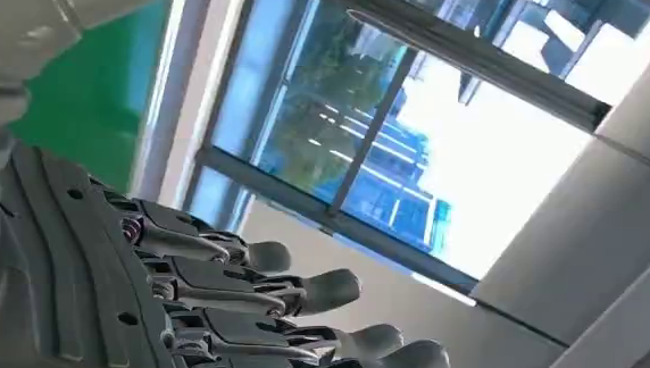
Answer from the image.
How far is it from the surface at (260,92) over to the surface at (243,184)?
about 27.3 inches
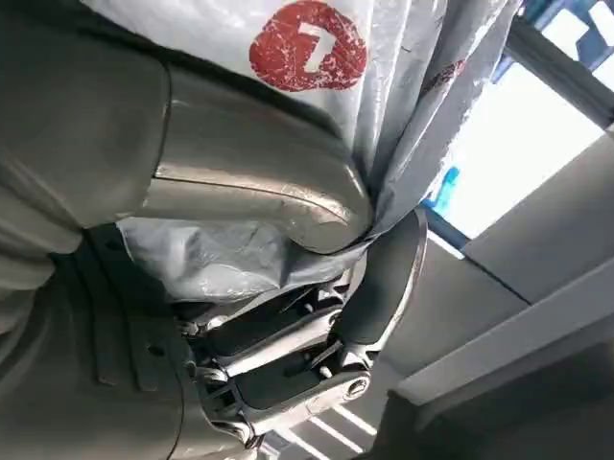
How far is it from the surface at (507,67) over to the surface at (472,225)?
about 48.6 inches
